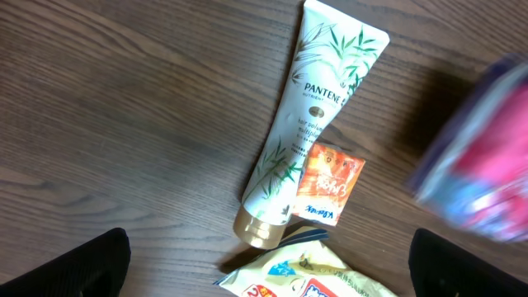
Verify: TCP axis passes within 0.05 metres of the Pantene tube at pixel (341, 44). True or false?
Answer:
false
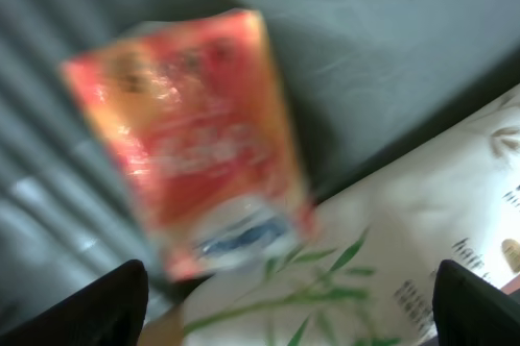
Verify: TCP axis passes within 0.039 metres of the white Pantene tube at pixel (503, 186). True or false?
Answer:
false
